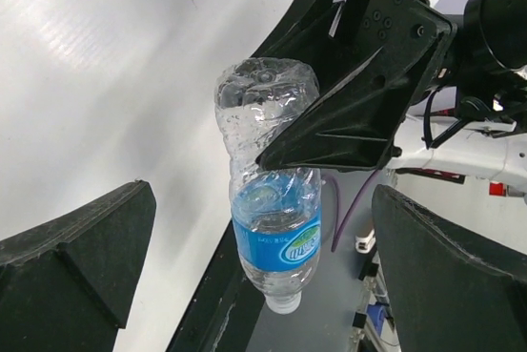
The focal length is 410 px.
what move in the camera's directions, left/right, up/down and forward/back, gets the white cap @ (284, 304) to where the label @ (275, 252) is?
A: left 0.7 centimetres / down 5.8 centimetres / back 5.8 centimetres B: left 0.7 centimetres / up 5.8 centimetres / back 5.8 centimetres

B: left 0.7 centimetres / up 5.8 centimetres / back 5.8 centimetres

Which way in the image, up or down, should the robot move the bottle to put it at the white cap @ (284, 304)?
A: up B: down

B: down

